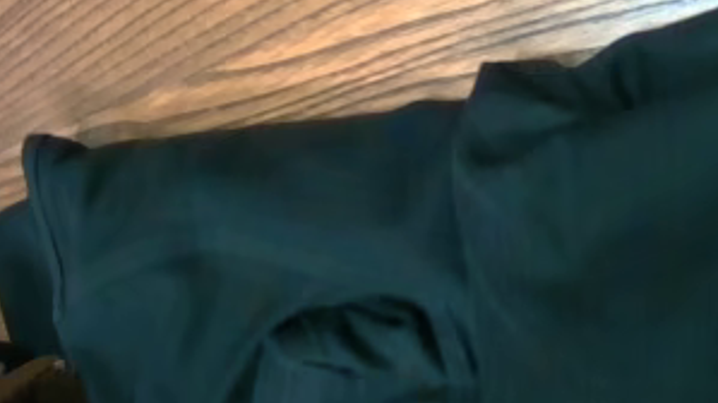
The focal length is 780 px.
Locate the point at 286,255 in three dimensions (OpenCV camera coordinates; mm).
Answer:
(-24, 18, 278)

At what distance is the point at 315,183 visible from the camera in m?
0.275

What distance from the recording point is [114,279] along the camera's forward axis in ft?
1.025

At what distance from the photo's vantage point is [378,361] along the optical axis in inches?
10.99

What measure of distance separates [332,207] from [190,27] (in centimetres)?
11.2

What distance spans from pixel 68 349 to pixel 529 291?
198 millimetres

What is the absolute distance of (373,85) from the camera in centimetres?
28.7

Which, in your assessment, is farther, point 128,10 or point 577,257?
point 128,10

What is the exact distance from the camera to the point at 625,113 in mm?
214

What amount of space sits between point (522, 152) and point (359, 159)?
0.065m

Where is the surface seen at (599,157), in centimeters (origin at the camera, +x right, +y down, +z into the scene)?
(6.8, -1.2, 21.5)

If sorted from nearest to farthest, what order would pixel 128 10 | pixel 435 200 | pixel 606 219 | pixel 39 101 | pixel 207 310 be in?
1. pixel 606 219
2. pixel 435 200
3. pixel 207 310
4. pixel 128 10
5. pixel 39 101

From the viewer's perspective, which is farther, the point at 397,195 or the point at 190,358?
the point at 190,358

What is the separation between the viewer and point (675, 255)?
0.214m

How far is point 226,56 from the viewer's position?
321 mm

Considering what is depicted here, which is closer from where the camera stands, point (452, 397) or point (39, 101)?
point (452, 397)

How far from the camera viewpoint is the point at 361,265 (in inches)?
10.49

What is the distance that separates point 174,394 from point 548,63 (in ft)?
0.604

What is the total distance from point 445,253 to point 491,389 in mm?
45

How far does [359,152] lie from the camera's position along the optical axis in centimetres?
27.3

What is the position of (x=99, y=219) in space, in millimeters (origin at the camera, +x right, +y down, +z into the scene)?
(-98, 6, 316)

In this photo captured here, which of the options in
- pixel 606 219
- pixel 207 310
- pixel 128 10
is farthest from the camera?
pixel 128 10

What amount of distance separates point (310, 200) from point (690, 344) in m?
0.130
